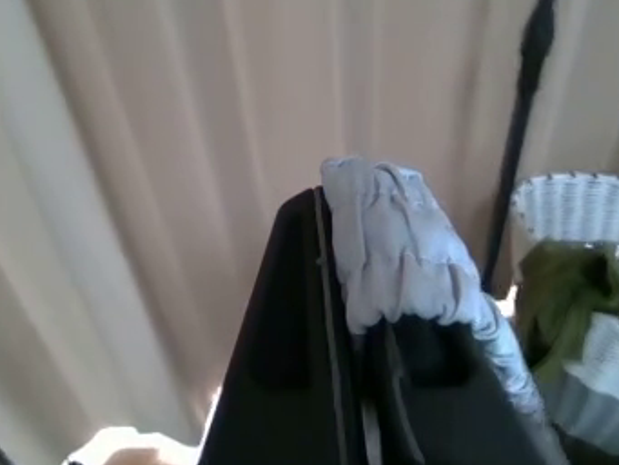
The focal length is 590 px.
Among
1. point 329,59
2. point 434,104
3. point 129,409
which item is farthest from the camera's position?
point 129,409

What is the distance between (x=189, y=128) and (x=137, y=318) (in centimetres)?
29.5

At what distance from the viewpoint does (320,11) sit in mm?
698

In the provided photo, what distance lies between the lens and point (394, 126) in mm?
901

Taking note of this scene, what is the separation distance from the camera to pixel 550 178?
993 mm

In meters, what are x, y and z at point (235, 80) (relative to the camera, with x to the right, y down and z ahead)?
(-0.098, -0.196, 0.759)

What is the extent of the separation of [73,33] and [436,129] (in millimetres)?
543

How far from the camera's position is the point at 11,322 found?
2.855 ft

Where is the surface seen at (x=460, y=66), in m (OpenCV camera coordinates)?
(0.214, -0.240, 0.857)

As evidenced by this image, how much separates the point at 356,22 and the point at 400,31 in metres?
0.080

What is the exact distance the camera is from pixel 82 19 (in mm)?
639

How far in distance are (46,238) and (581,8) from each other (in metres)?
0.830

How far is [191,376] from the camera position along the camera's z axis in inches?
41.72

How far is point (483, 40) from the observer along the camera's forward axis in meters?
0.844

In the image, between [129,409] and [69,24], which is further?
[129,409]

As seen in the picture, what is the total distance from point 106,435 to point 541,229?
90.7 centimetres

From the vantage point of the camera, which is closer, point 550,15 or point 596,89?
point 550,15

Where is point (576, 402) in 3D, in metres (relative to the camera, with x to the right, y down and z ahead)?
(0.404, 0.258, 0.907)

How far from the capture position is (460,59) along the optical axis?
85.0cm

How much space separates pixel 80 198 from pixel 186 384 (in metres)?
0.480

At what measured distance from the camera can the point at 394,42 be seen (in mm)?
807

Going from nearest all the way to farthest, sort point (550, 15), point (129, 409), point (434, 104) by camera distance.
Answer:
point (550, 15), point (434, 104), point (129, 409)
